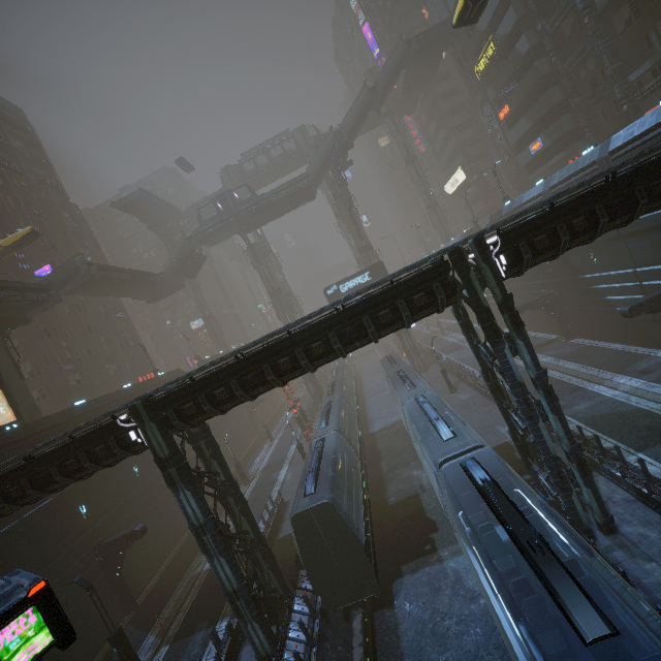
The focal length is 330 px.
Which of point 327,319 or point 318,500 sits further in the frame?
point 318,500

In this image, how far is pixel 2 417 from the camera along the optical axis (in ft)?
115

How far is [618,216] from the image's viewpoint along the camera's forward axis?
36.9ft

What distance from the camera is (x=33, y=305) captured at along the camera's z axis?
27.3m

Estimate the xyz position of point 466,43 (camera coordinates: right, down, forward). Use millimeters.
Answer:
(18171, -38346, 44219)

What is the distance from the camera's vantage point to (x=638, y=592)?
931cm

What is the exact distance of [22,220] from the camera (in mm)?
41219

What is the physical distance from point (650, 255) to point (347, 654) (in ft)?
87.3

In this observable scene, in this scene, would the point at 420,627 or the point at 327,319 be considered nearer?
the point at 327,319

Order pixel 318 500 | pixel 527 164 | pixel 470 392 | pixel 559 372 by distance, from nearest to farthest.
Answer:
pixel 318 500 < pixel 559 372 < pixel 470 392 < pixel 527 164

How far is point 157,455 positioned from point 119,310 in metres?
45.5

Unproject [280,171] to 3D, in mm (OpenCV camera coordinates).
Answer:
(-9776, -30940, 64500)

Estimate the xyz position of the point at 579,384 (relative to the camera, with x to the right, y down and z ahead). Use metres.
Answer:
(17.22, 3.74, 22.81)

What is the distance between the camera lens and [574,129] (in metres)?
33.6

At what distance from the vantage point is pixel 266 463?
36906mm

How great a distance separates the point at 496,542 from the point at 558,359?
2405 centimetres

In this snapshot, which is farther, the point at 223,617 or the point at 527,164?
the point at 527,164

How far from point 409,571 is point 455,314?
41.4ft

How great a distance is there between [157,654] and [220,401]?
15359mm

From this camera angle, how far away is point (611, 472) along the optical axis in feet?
45.9

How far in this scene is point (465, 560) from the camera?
50.1 feet

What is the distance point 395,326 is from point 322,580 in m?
11.7

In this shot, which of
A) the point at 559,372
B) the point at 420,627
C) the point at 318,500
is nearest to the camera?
the point at 420,627
